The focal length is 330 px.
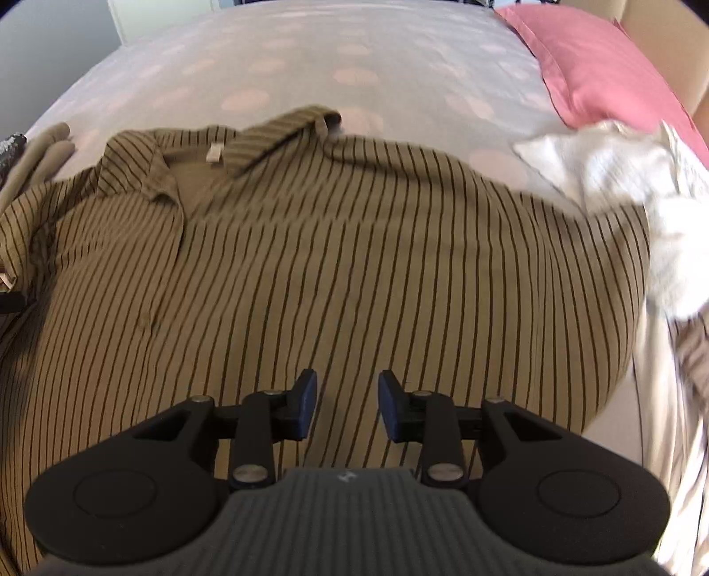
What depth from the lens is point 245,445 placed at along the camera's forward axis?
2.59 inches

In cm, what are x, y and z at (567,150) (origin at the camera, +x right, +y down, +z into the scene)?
(27.6, -19.1, 31.9)

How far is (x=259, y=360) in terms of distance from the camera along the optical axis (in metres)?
0.22

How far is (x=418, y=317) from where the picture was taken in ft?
0.77

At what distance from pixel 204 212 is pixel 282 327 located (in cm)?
15.0

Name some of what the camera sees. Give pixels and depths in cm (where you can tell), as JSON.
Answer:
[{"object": "crumpled white garment", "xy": [621, 177], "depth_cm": 24.3}, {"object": "pink pillow", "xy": [611, 66]}, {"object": "bed cover", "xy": [309, 58], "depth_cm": 49.1}]

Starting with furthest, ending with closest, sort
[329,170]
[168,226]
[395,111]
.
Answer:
[395,111]
[329,170]
[168,226]

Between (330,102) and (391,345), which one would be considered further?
(330,102)

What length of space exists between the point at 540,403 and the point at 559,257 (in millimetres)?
147

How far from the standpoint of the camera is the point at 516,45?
2.004ft

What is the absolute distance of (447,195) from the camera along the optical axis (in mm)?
298

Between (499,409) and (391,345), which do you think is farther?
(391,345)

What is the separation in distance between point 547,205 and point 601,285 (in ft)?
0.33

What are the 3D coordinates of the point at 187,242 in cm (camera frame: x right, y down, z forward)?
(-14.8, -5.3, 27.0)

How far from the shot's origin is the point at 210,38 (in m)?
0.63

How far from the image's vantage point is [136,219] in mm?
286

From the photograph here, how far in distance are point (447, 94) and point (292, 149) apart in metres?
0.28

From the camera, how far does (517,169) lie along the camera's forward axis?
334 millimetres
